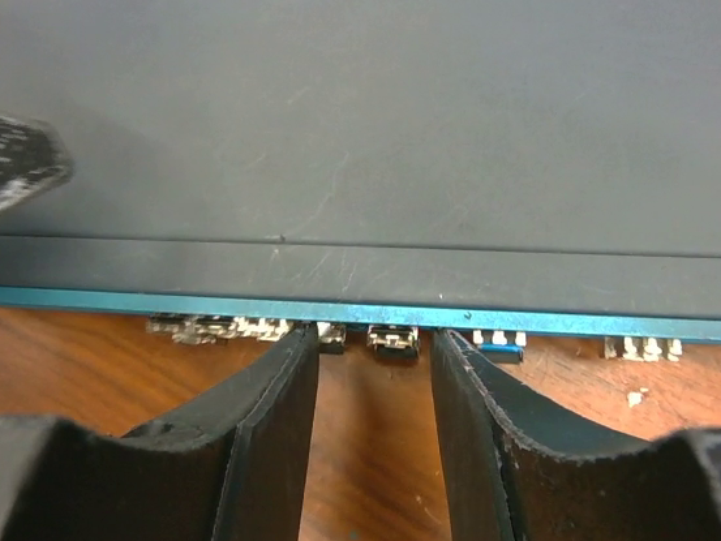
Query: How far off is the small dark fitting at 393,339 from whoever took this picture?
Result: The distance from the camera to the small dark fitting at 393,339 is 14.0 cm.
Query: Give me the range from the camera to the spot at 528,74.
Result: From the viewpoint of this photo, the spot at 528,74 is 14.1 cm away.
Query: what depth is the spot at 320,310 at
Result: The depth of the spot at 320,310 is 13.6 cm.
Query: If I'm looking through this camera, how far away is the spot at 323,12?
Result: The range from the camera to the spot at 323,12 is 15.5 cm.
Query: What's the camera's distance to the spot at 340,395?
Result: From the viewpoint of this photo, the spot at 340,395 is 17.4 cm away.
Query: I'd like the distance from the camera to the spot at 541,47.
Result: In this image, the depth of the spot at 541,47 is roughly 14.2 cm.
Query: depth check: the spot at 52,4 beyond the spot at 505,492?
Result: yes
